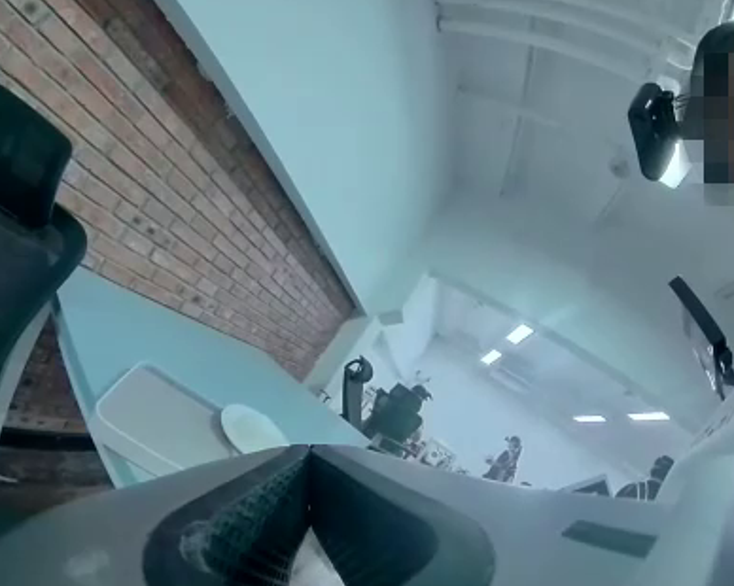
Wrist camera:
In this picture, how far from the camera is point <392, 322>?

The depth is 2.72 metres.

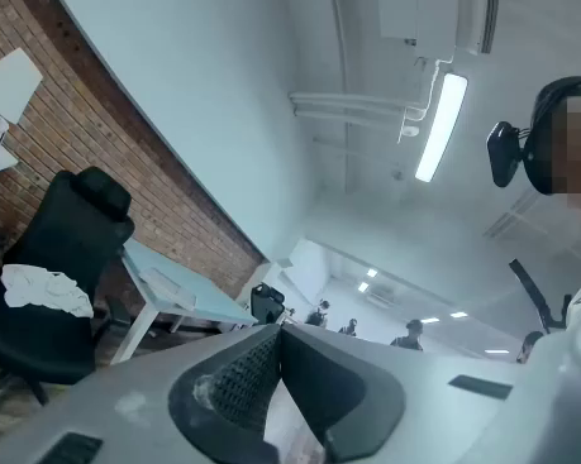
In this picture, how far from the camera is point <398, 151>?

The depth is 2.22 metres.

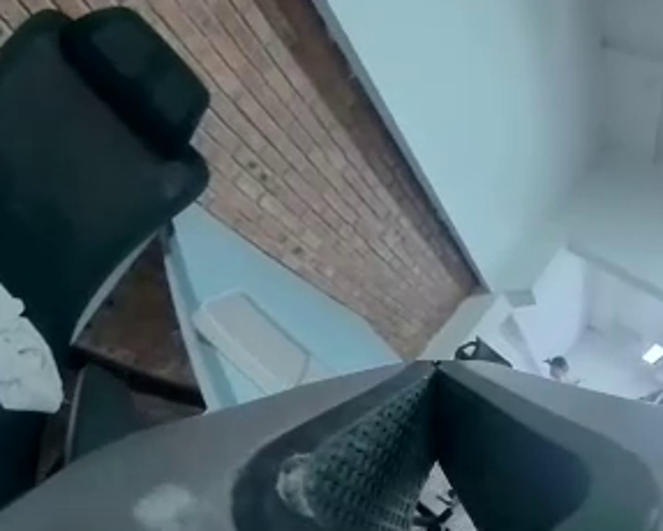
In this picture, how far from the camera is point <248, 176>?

The depth is 1.18 metres.

